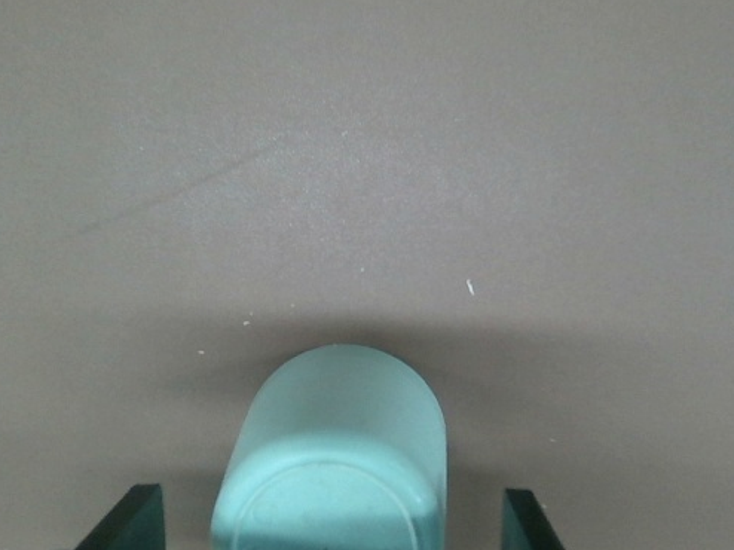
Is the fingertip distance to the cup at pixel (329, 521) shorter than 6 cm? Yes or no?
Yes.
